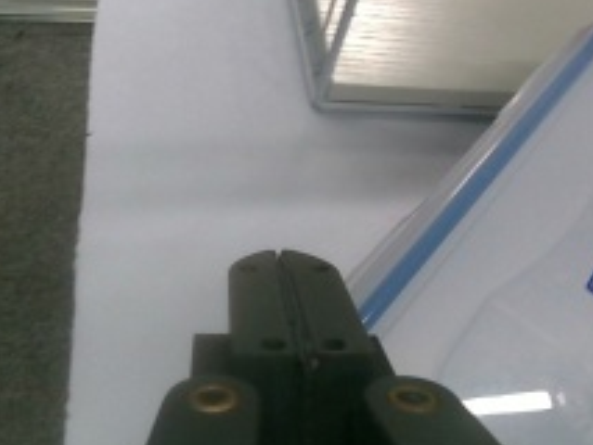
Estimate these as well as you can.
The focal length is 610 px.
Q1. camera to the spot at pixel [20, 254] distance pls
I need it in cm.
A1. 96

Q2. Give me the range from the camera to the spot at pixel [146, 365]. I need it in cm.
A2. 18

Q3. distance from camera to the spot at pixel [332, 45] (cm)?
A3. 25

